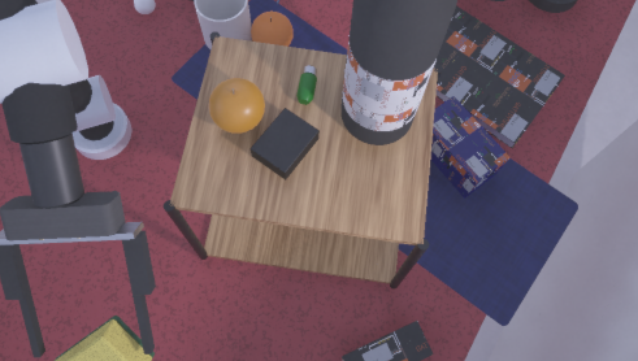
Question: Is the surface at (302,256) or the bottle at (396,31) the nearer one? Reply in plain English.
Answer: the bottle at (396,31)

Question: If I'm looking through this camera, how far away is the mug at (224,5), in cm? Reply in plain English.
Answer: I'd estimate 101.7cm.

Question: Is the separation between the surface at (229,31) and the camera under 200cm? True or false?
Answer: True.

